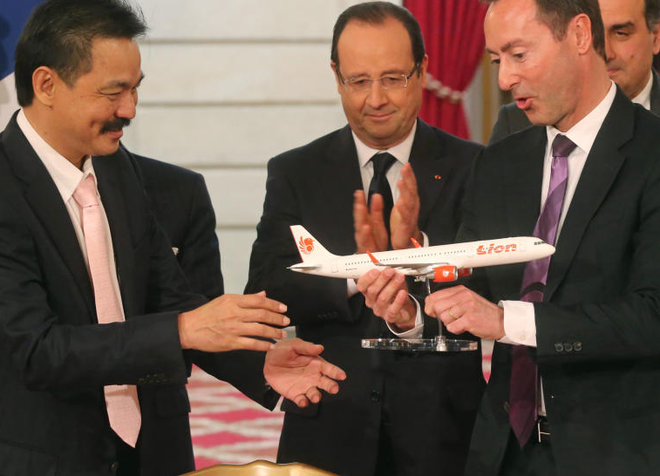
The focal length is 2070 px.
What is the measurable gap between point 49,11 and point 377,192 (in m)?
1.48

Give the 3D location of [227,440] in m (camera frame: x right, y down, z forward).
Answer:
(-0.61, 1.20, 12.27)

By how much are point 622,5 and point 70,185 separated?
2380 mm

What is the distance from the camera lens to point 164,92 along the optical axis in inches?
632

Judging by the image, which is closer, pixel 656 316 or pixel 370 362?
pixel 656 316

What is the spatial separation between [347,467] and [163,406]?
1.71 ft

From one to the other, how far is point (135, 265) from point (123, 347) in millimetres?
636

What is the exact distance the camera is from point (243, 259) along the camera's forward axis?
16.3 metres

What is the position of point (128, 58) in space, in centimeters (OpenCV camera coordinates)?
(-47, -42, 483)

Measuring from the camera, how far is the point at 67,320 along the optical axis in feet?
15.2

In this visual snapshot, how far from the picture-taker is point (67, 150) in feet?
15.8

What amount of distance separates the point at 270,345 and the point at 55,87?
30.5 inches

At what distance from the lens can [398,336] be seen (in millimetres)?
5113

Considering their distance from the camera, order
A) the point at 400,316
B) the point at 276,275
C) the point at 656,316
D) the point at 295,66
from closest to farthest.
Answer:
the point at 656,316, the point at 400,316, the point at 276,275, the point at 295,66

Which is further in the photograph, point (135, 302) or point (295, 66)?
point (295, 66)

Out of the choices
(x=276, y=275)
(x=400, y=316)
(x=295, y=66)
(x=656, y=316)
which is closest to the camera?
(x=656, y=316)

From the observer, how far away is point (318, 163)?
6.07 meters

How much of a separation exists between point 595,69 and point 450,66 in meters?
11.6

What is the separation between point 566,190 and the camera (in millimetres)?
4650

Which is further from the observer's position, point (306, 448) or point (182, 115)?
point (182, 115)

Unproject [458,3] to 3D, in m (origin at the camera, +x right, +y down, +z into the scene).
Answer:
(1.01, -1.84, 16.26)

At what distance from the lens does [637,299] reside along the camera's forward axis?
417 centimetres

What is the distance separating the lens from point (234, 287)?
16364 millimetres
